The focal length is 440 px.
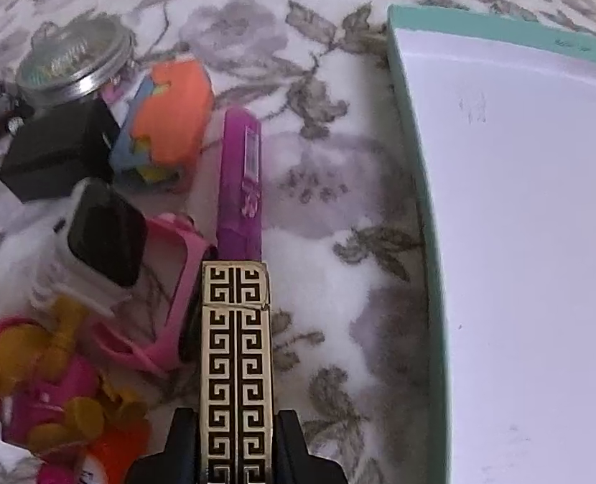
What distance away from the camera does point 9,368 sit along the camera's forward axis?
0.114 m

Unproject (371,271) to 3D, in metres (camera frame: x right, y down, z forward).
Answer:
(0.028, 0.011, 0.164)

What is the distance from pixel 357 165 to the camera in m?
0.190

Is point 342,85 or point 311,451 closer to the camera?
point 311,451

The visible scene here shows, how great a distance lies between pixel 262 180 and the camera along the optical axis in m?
0.188

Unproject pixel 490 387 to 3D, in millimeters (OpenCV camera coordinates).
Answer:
(69, 48, 138)

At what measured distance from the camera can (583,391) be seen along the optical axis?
0.442ft

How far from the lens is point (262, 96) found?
0.215 metres

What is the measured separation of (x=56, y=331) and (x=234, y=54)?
7.22 inches

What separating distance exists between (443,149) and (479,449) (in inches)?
4.92

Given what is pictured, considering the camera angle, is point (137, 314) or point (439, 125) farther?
point (439, 125)

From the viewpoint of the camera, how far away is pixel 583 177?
0.182 metres

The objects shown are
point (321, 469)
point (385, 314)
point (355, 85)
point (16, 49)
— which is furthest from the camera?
point (16, 49)

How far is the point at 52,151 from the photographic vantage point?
170 mm

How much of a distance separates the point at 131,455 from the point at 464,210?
6.11 inches

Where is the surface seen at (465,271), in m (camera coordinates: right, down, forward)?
(0.064, 0.009, 0.160)

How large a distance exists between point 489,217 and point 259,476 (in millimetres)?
134

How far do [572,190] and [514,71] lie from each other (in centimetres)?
8.2

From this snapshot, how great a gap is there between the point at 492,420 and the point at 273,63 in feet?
0.652

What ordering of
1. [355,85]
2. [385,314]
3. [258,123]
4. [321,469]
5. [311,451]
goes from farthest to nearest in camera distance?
[355,85] > [258,123] > [385,314] > [311,451] > [321,469]

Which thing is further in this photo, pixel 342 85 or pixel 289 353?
pixel 342 85

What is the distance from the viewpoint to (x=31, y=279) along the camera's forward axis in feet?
0.558

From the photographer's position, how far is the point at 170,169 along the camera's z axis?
6.95 inches
